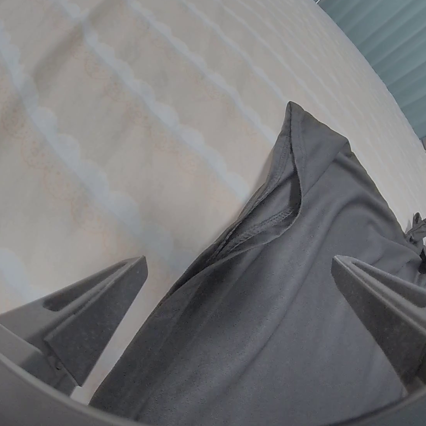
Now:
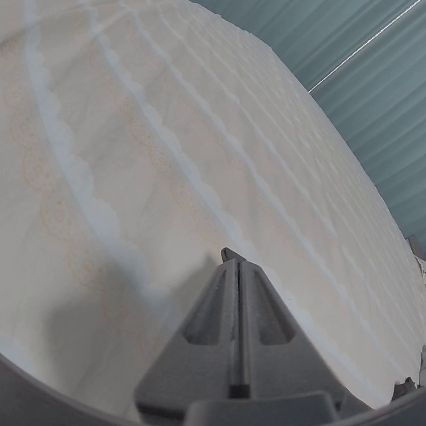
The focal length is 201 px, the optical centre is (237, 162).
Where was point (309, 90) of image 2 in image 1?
[318, 1]
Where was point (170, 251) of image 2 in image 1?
[256, 56]
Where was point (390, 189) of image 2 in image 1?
[400, 91]
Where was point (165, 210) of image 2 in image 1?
[250, 43]
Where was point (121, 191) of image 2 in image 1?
[232, 34]
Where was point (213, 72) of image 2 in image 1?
out of view
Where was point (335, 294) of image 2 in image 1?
[338, 108]
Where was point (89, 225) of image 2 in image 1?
[227, 42]
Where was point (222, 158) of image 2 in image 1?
[265, 30]
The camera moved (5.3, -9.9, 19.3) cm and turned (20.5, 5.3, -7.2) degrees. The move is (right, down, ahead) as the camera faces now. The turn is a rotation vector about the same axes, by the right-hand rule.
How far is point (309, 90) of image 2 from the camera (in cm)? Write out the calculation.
Match in image 1: (318, 1)
Lens distortion: too large to triangulate
Depth ~ 123.4 cm
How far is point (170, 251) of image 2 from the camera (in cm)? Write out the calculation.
Match in image 1: (256, 56)
Lens distortion: too large to triangulate
Depth ~ 11.0 cm
